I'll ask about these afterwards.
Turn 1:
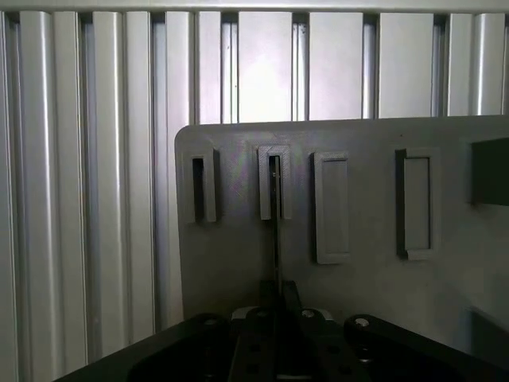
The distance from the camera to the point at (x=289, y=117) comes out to 17.5 centimeters.
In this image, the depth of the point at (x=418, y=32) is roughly 17.4 centimeters.
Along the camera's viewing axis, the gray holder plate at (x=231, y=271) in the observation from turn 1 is 17.2 centimeters out.
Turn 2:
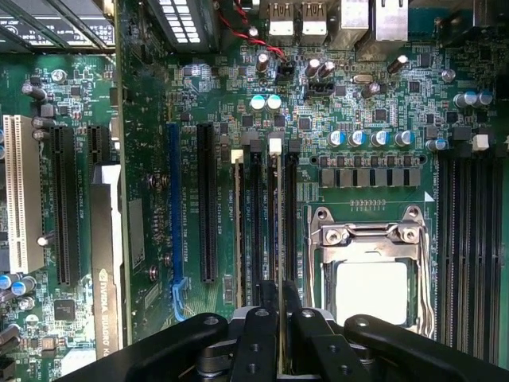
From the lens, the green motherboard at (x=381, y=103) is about 18.6 centimeters away.
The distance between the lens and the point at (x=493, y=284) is 19.1 centimeters.
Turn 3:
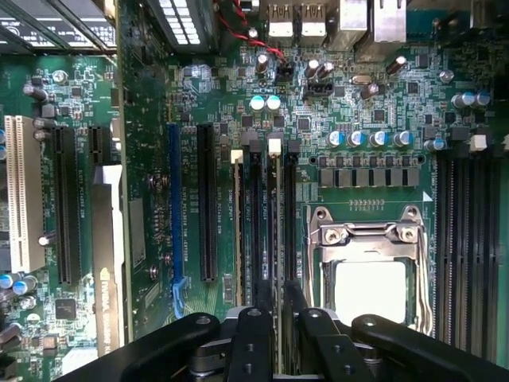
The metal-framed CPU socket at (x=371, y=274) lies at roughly 18.5 centimeters from the camera.
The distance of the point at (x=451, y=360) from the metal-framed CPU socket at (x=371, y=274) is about 10.7 centimeters.
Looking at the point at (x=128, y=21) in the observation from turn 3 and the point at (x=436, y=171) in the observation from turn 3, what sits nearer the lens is the point at (x=128, y=21) in the observation from turn 3.
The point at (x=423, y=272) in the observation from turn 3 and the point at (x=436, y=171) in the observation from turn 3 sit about 6.3 centimeters from each other.
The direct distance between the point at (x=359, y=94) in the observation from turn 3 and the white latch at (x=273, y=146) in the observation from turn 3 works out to 6.5 centimeters.
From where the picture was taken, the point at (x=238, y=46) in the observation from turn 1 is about 17.4 centimeters away.
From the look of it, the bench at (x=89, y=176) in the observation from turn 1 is 17.9 centimeters from the camera.
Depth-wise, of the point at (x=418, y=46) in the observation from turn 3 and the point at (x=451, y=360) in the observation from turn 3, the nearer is the point at (x=451, y=360) in the observation from turn 3.
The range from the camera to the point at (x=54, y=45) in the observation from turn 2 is 17.1 centimeters.
